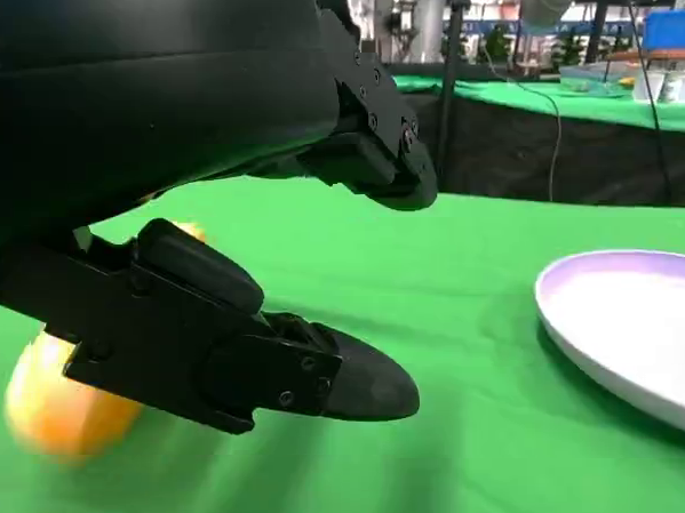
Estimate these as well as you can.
Which is nearer to the camera, would you say: the surface at (398, 35) or the blurred orange bread located at (56, 409)? Reply in plain English.
Answer:
The blurred orange bread located at (56, 409) is closer to the camera.
How far away from the viewer does the surface at (661, 224) sit (inches)? Reply in plain English.
Answer:
I'd say 18.7in.
depth from camera for the surface at (297, 262)
Report lengths in inches. Reply in plain English.
Answer:
It's 15.1in away.
Of the two, the surface at (590, 199) and the surface at (502, 79), which is closest to the camera? Reply in plain English.
Answer:
Looks like the surface at (590, 199).
Please report the distance between the lens and the surface at (225, 477). Report lengths in inches. Reply in plain English.
Answer:
It's roughly 7.3in from the lens.
What distance separates the surface at (262, 416) from the camera (inches)? Reply in plain English.
Answer:
Its depth is about 8.6in.
